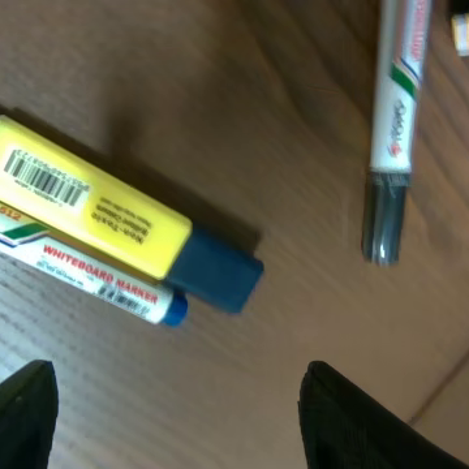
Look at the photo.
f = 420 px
claw alignment to the yellow block at x=81, y=206 (centimeters): left: 3, up: 2
the blue-capped whiteboard marker at x=81, y=267 separation from fingertips (centimeters): 7
TCP approach offset of the yellow block at x=81, y=206 (centimeters): 6
